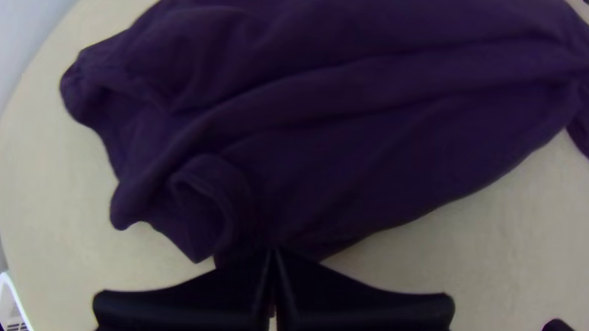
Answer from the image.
Q1. Looking at this photo, what's the depth of the surface at (295, 230)?
(A) 13.4 cm
(B) 27.2 cm
A1. (A)

Q2. Who's closer to the camera, the surface at (446, 240) or the surface at (136, 252)?
(A) the surface at (446, 240)
(B) the surface at (136, 252)
A2. (A)

Q3. How far is the surface at (53, 194) from me, looking through this camera?
(A) 16.8 cm
(B) 8.4 cm
A3. (A)

Q4. Depth estimate for the surface at (242, 73), please.
(A) 12.9 cm
(B) 6.4 cm
A4. (A)

Q5. What's the distance from my viewpoint to the surface at (371, 260)?
(A) 13.0 cm
(B) 7.0 cm
A5. (A)

Q6. How far are the surface at (88, 294) and the surface at (446, 240) from each other?
(A) 112.1 cm
(B) 12.5 cm
(C) 54.0 cm
(D) 26.0 cm
A6. (D)

